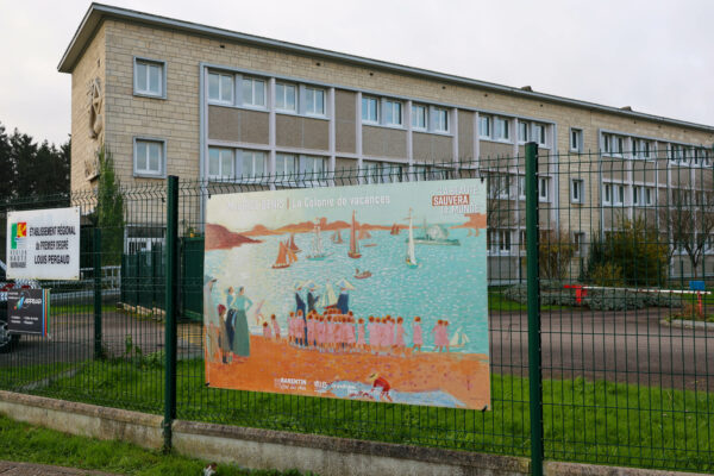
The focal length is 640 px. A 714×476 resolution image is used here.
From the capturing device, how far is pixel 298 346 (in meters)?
5.40

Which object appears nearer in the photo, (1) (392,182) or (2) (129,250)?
(1) (392,182)

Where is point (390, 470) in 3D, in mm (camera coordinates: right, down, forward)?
(256, 1759, 4871)

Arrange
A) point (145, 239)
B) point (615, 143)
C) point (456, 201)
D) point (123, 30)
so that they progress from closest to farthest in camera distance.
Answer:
point (456, 201) → point (145, 239) → point (123, 30) → point (615, 143)

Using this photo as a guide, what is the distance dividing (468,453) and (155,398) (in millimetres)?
3493

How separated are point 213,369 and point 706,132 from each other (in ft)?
175

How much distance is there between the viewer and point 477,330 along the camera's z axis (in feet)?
15.6

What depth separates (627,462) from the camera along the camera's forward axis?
189 inches

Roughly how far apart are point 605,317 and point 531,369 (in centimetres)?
65

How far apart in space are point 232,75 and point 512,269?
26.7 m

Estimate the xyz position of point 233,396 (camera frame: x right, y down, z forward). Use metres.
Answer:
(-1.30, 1.68, 6.82)

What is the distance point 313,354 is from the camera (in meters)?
5.32

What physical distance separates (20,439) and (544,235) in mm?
5357

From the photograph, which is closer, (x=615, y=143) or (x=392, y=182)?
(x=392, y=182)

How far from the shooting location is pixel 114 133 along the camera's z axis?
84.3 feet

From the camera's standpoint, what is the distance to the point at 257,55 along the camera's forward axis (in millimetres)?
29844

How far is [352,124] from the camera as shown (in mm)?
32750

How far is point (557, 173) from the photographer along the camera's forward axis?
4730mm

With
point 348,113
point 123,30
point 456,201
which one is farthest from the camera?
point 348,113

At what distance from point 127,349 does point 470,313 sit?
4.84m

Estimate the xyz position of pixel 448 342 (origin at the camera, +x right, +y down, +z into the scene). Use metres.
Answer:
(0.68, 0.78, 4.84)

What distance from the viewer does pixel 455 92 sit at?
121 feet

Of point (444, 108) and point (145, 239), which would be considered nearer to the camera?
point (145, 239)
